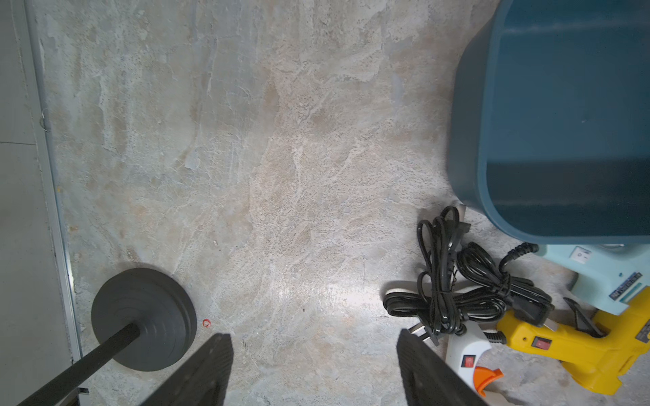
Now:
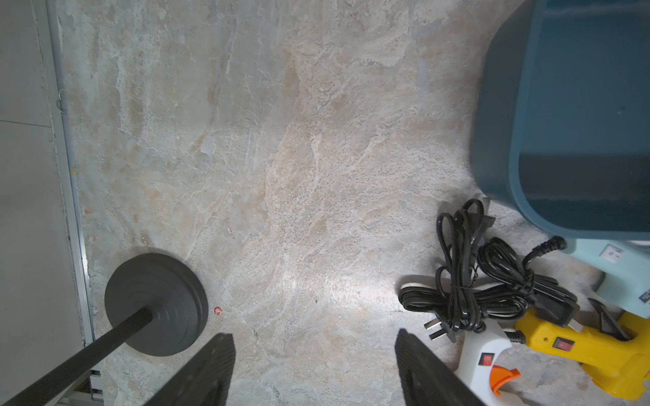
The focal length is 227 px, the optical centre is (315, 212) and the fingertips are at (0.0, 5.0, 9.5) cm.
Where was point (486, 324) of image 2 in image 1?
[467, 327]
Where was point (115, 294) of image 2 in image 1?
[102, 310]
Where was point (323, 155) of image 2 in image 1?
[305, 167]
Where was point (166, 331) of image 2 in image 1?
[154, 346]
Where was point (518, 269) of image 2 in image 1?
[494, 273]
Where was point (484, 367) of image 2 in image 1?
[467, 369]
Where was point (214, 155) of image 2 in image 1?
[198, 170]
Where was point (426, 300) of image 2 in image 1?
[409, 305]
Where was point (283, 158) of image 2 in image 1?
[266, 171]
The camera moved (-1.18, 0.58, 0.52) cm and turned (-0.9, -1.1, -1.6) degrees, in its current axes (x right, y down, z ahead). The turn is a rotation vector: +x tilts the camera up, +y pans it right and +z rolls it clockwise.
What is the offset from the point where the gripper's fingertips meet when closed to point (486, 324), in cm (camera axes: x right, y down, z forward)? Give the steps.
In image 1: (467, 327)
Lens distortion: small
With the camera's turn undone = (467, 327) rotated by (0.9, 1.1, 1.6) degrees = (469, 328)
Disparity in x = 469 - 486 = -17 px
Pixels from centre = 469 - 315 = 154 px
Depth = (focal length × move right - pixels from centre × move ahead) / disparity = (227 × (-1.18) - 154 × 0.52) / (-17) = (-267.86 - 80.08) / (-17) = -347.94 / (-17) = 20.5 cm
Right of the camera ≈ 15.5 cm
Down from the camera ≈ 9.5 cm
Offset = (right, down, depth) - fingertips = (15.5, 9.5, 20.5) - (0.0, 5.0, 9.5) = (15.5, 4.5, 11.0) cm
Between the fingers? no
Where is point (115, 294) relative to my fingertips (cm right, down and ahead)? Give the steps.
In image 1: (102, 310)
Lens distortion: small
With the camera's turn undone = (102, 310) rotated by (0.9, 1.1, 1.6) degrees = (109, 298)
Disparity in x = 109 - 115 = -6 px, too small to triangulate
Estimated depth ≈ 23.7 cm
Right of the camera ≈ -20.9 cm
Down from the camera ≈ 7.9 cm
Offset = (right, down, depth) - fingertips = (-20.9, 7.9, 23.7) - (0.0, 5.0, 9.5) = (-20.9, 2.9, 14.2) cm
Between the fingers? no
